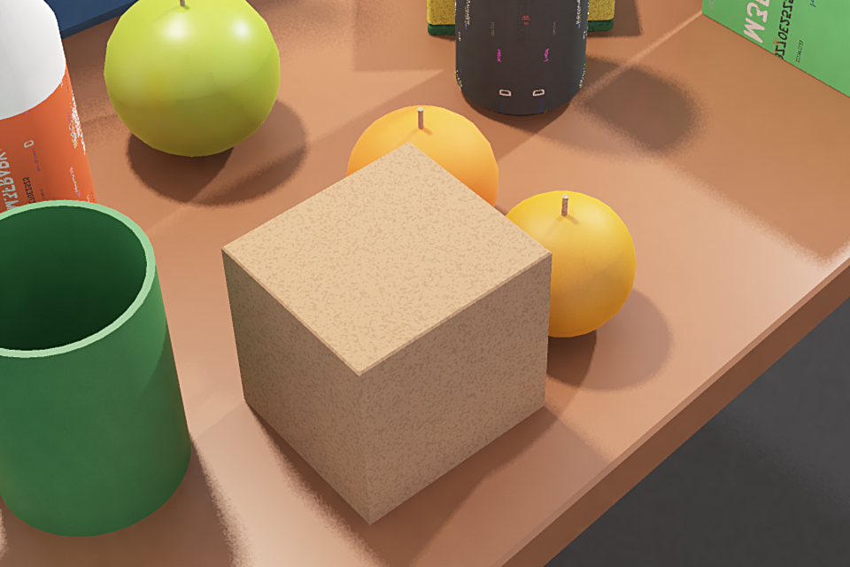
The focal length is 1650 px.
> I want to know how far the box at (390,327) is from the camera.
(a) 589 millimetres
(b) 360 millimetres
a
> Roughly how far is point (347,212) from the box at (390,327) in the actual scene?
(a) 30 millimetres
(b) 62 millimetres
b
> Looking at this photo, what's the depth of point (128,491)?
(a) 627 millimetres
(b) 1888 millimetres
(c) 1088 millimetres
a
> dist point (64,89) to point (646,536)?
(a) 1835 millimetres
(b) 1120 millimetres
b
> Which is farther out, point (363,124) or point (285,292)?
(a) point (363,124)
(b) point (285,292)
a
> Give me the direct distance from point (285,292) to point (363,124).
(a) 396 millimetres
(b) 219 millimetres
b
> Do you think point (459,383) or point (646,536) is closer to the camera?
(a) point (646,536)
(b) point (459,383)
b
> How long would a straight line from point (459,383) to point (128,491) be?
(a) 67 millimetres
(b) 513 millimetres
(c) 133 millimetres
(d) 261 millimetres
c
